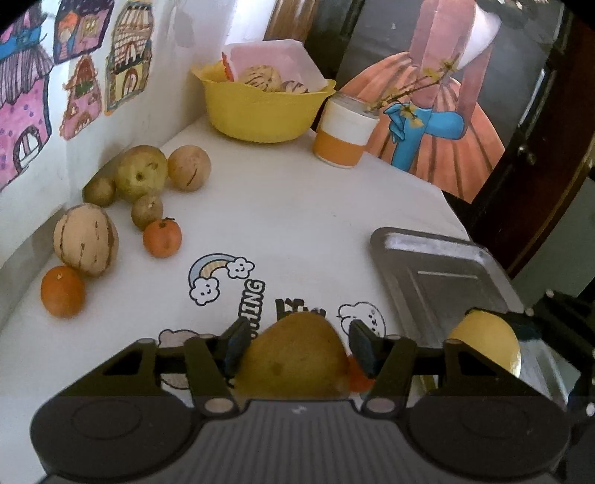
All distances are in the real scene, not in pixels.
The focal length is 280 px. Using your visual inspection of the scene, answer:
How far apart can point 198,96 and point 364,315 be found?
1.347 feet

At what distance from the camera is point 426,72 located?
13.08 inches

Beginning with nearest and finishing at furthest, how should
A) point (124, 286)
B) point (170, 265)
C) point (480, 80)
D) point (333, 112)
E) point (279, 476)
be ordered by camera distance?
1. point (279, 476)
2. point (124, 286)
3. point (170, 265)
4. point (333, 112)
5. point (480, 80)

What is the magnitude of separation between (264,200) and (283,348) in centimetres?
20.3

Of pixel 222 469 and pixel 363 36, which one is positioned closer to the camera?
pixel 222 469

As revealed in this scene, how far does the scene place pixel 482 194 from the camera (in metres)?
0.801

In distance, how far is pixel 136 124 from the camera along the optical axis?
22.6 cm

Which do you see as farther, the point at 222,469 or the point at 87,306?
the point at 87,306

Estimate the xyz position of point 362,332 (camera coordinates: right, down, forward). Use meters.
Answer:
(0.028, 0.033, 0.118)

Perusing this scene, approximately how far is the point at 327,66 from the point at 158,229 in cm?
65.3

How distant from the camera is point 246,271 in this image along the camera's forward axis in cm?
20.7

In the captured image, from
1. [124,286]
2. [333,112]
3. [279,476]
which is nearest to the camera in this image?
[279,476]

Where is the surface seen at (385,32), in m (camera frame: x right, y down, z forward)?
(0.219, -0.577, 0.506)

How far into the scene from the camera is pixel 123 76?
160 millimetres

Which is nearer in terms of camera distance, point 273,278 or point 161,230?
point 161,230

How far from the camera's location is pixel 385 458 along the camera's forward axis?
41 millimetres

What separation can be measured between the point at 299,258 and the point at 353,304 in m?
0.060

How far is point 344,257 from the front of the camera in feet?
0.835

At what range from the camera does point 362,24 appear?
1.635 feet

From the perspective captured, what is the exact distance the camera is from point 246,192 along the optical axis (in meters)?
0.285

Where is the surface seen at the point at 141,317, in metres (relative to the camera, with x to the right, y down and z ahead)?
(-0.099, 0.038, 0.150)

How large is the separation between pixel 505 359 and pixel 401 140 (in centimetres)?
74.1
